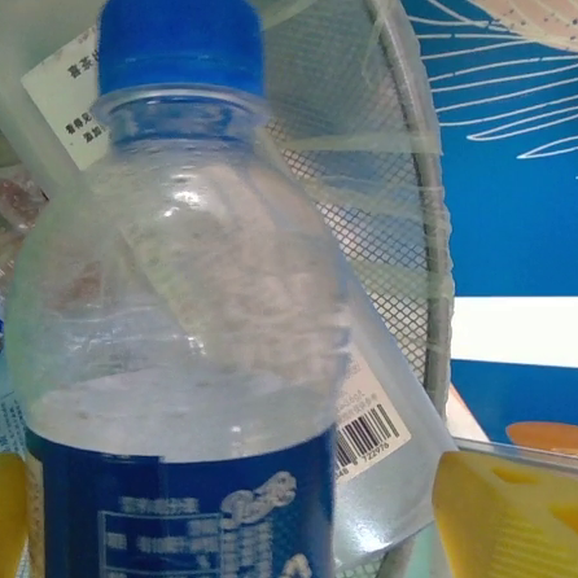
Operator: Pulled directly away from the camera, would the bottle seen at 176,329 lead the way ahead of the black barcode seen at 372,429?
(A) no
(B) yes
Robot: (A) no
Operator: To move the bottle seen at 176,329 off the picture by the shortest route, should it be slid right or left?
(A) right
(B) left
Robot: (B) left
Operator: Swinging the camera right or left: which one points it more away from the bottle seen at 176,329?
(A) left
(B) right
Robot: (B) right
Operator: Moving your eyes downward from the top of the picture, which do you hit first: the bottle seen at 176,329 or the black barcode?
(A) the bottle
(B) the black barcode
Robot: (A) the bottle
Operator: Suppose a haze effect is added that grows stronger toward the bottom of the picture; which of the black barcode or the bottle seen at 176,329 looks hazier?
(A) the bottle
(B) the black barcode
Robot: (B) the black barcode
Operator: Rebuilding this photo as paper cutout layers, should the bottle seen at 176,329 be placed in front of the black barcode?
(A) no
(B) yes
Robot: (B) yes
